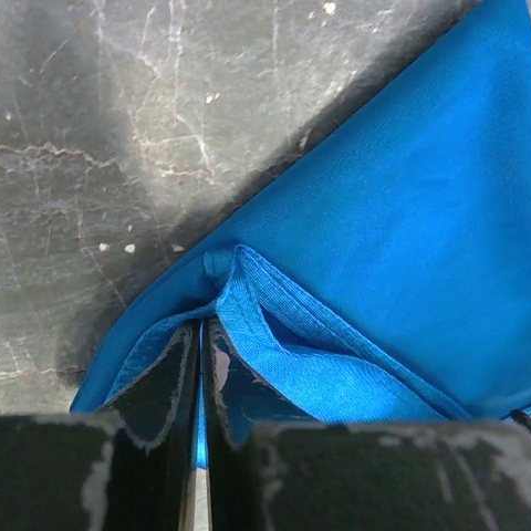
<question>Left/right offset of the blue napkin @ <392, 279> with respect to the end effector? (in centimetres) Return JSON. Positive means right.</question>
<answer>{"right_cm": 7.0}</answer>
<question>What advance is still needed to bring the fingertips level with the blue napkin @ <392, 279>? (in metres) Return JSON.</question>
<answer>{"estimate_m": 0.025}</answer>
